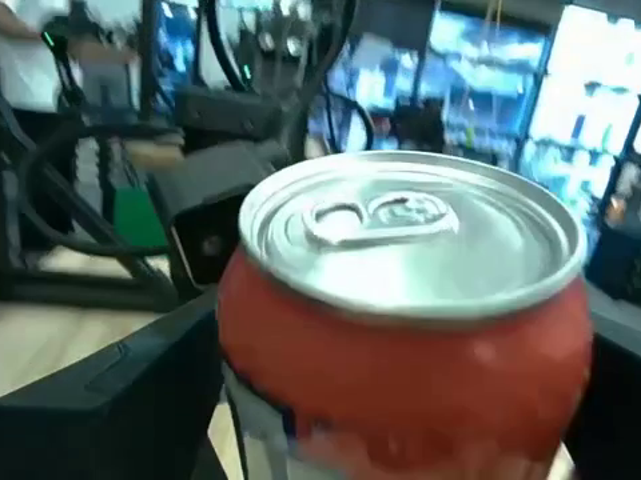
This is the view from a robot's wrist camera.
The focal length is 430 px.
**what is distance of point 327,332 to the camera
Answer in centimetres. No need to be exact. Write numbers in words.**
six centimetres

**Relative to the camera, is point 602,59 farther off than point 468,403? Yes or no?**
yes

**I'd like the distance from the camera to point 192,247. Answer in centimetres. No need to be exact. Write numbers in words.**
seventeen centimetres

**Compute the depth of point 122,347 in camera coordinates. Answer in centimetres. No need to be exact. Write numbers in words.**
eight centimetres

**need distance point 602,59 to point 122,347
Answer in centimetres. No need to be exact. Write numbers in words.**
four hundred fifty-four centimetres

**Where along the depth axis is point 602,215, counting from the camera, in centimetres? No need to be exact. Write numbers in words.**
three hundred sixty-three centimetres

